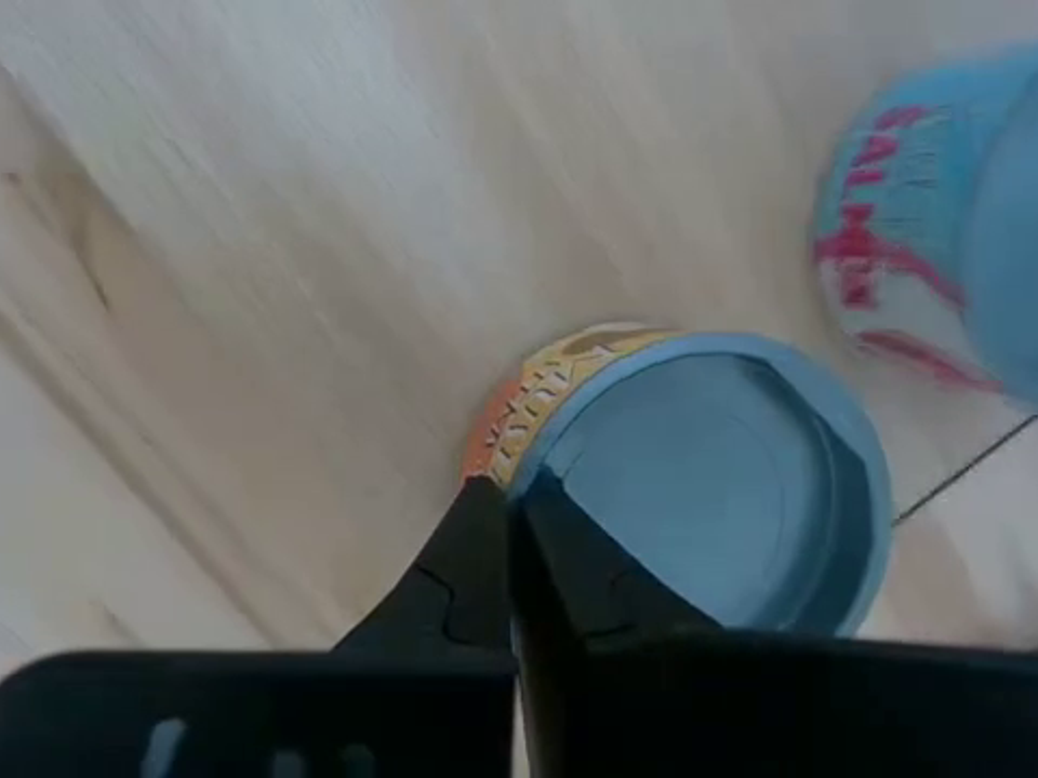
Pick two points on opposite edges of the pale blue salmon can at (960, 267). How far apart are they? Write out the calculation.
Physical span ≈ 6.2 cm
Endpoints: (960, 63), (960, 385)
Span in the image = 385 − 63 = 322 px
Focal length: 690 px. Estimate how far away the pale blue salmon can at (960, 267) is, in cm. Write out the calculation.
Depth = focal length × physical span / span in the image = 690 × 6.2 / 322 = 13.3 cm
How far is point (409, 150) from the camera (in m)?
0.164
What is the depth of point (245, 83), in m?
0.155
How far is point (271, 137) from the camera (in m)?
0.159
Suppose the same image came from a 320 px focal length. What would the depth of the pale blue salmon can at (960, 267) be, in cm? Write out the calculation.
Depth = focal length × physical span / span in the image = 320 × 6.2 / 322 = 6.2 cm
